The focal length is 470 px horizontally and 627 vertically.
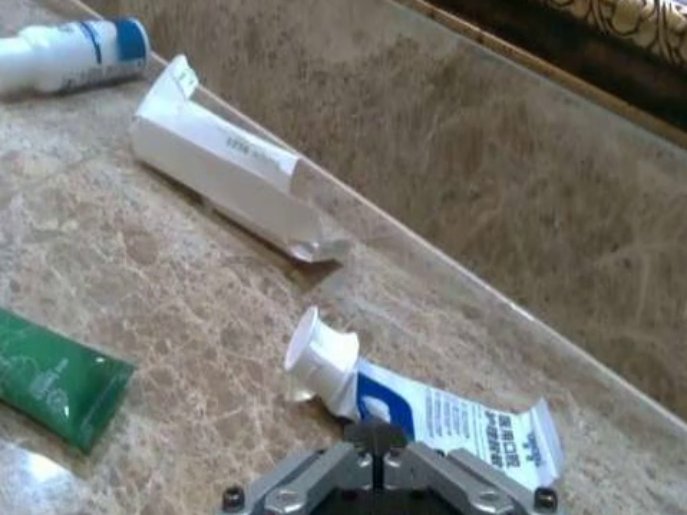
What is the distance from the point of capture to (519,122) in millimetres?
329

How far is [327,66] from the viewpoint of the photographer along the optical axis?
40.2 centimetres

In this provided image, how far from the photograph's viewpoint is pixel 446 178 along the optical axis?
1.194 ft

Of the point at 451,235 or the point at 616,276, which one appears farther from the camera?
the point at 451,235

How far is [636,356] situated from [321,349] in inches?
9.11

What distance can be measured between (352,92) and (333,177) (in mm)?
58

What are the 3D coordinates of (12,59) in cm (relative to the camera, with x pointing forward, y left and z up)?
(34.9, 24.4, 10.9)

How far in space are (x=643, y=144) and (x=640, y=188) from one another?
0.021 metres

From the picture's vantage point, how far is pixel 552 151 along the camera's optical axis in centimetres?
32.1

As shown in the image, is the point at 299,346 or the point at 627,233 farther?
the point at 627,233

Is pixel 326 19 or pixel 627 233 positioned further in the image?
pixel 326 19

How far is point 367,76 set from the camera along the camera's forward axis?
1.258 feet

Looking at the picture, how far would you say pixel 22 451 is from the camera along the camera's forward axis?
176mm

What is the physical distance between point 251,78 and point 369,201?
149mm

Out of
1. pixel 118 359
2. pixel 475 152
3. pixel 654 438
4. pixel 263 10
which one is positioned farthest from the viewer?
pixel 263 10

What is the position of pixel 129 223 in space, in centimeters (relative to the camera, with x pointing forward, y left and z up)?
(29.8, 13.6, 1.6)

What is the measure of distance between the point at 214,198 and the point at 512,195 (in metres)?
0.212

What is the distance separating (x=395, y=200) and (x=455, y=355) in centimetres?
13.0

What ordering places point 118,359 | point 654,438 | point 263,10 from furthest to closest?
point 263,10 > point 654,438 > point 118,359

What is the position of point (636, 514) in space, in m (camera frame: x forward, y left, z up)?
(0.240, -0.156, -0.103)

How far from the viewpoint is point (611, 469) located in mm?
259

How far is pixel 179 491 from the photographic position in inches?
7.19

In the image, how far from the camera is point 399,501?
0.127 metres
